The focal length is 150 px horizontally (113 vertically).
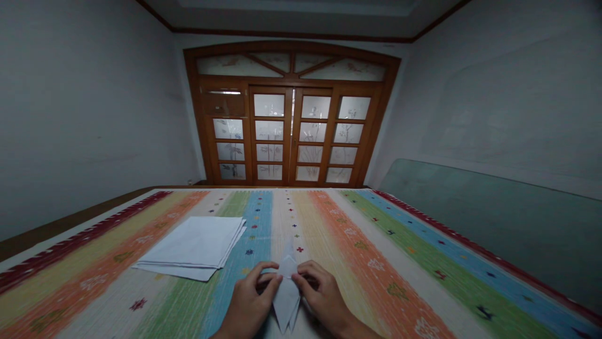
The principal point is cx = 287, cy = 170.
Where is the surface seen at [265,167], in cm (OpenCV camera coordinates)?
(-37.4, -6.9, 244.3)

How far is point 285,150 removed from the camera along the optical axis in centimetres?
233.8

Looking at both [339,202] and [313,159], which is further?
[313,159]

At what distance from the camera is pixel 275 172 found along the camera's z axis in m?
2.52

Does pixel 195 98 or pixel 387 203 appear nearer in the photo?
pixel 387 203

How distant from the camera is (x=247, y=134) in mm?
2157

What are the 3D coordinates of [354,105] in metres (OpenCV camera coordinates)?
(0.885, -1.143, 1.951)

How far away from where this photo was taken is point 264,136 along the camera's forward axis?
7.134ft

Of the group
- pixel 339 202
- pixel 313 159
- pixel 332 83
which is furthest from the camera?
pixel 313 159

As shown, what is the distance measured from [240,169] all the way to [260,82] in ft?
5.31

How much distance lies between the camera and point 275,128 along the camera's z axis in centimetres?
211.7

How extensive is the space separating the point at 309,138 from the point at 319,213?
1826 millimetres

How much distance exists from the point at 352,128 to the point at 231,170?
2.08 m

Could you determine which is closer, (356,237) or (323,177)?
(356,237)

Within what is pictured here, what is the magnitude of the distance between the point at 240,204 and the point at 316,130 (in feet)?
6.16

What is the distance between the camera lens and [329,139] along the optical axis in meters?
2.22

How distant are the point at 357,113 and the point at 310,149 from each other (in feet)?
3.00

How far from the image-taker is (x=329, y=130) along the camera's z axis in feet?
6.86

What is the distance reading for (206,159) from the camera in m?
2.36

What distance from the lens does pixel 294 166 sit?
2447 millimetres

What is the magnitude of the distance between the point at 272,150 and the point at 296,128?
0.58 m

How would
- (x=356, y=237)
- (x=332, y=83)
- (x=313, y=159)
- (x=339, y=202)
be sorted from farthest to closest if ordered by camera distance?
(x=313, y=159)
(x=332, y=83)
(x=339, y=202)
(x=356, y=237)

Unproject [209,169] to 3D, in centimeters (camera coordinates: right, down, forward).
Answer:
(-128.3, -2.4, 240.1)
